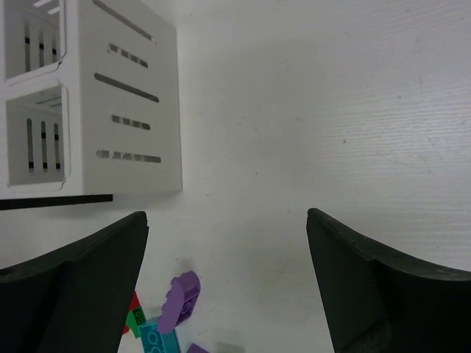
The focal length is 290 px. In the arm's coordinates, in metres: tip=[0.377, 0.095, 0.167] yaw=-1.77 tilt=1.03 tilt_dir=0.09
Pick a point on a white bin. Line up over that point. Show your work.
White bin: pixel (90, 119)
Spot straight below the gripper: (296, 209)
Offset right in the picture ≈ -0.126 m
Offset up in the picture ≈ 0.073 m
Picture right, in the arm's axes = (cos(yaw), sin(yaw)) = (cos(-1.77), sin(-1.77)) = (-0.198, -0.980)
Picture up, in the arm's axes = (-sin(yaw), cos(yaw)) = (0.980, -0.198)
Move = offset right × picture right + offset up × picture up = -0.126 × (-0.198, -0.980) + 0.073 × (0.980, -0.198) = (0.096, 0.109) m
New position = tip + move = (0.377, 0.095) + (0.096, 0.109) = (0.473, 0.204) m
Distance to move = √(0.096² + 0.109²) = 0.145 m
Lined up before moving (within 0.02 m)? 0.145 ≥ 0.02, so no
